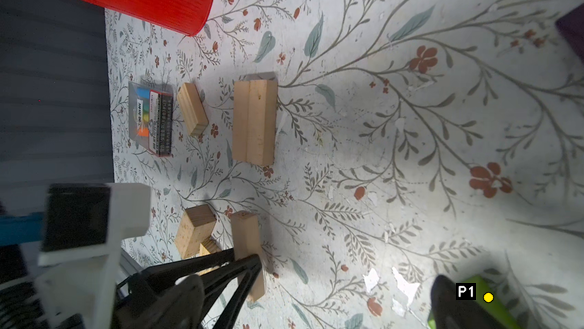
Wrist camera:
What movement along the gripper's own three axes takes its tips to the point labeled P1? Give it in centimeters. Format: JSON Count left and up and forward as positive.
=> {"left_cm": -9, "up_cm": -3, "forward_cm": 2}
